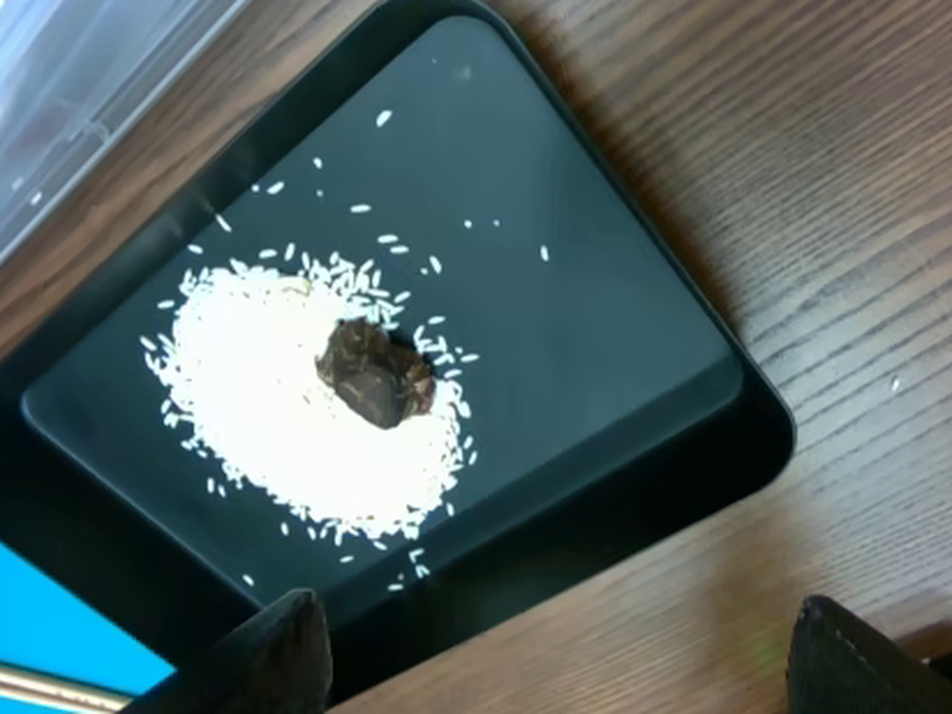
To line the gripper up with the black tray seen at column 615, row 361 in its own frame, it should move 2.1 centimeters to the right and 4.4 centimeters down.
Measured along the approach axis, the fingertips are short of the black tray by 17.8 centimeters.
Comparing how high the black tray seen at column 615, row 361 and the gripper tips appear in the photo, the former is higher.
